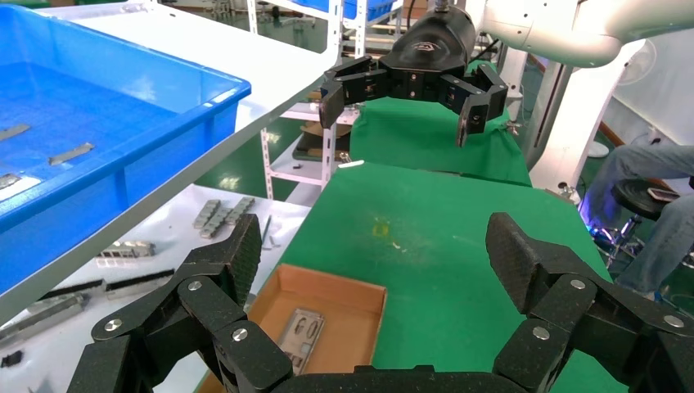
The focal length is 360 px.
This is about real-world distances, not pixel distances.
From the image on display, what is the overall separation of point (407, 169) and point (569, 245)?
16.30 inches

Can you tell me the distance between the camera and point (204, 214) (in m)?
0.92

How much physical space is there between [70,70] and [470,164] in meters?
1.25

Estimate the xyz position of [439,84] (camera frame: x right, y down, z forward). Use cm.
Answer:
(7.9, -9.9, 30.4)

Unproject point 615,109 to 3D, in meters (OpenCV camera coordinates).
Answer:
(2.411, -0.827, 3.182)

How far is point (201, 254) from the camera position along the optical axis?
0.12 metres

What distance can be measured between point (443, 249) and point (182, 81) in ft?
1.75

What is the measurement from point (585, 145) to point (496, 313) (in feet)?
5.01

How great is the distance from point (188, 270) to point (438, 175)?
885 millimetres

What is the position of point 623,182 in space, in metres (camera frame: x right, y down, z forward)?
(1.363, -0.093, 1.746)

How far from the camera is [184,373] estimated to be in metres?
0.57

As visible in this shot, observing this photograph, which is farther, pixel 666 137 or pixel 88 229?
pixel 666 137

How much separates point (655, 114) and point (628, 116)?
12.91 inches

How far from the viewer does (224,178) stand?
7.482ft

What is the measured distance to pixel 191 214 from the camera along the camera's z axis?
942mm

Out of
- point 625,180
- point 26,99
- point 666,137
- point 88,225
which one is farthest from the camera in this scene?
point 666,137

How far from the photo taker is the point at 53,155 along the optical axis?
0.36 metres

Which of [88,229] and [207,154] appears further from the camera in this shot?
[207,154]

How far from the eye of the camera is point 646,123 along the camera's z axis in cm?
275.8

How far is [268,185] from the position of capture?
1.83 metres

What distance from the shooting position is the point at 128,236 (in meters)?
0.86

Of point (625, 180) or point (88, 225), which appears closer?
point (88, 225)

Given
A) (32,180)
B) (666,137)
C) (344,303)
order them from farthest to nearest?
(666,137), (344,303), (32,180)
